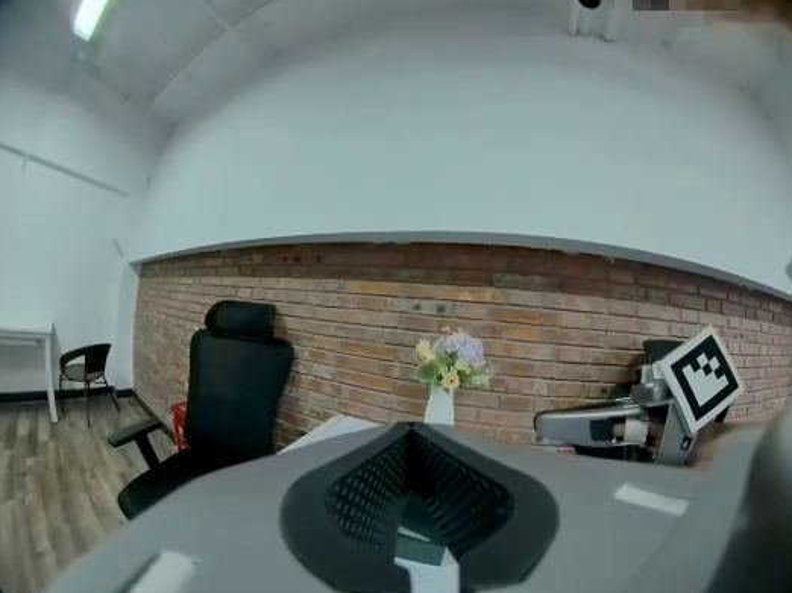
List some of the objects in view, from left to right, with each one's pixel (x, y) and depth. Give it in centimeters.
black chair: [238, 372]; 81.7 cm
white side table: [339, 425]; 73.5 cm
white vase: [440, 401]; 62.4 cm
flower bouquet: [455, 360]; 56.1 cm

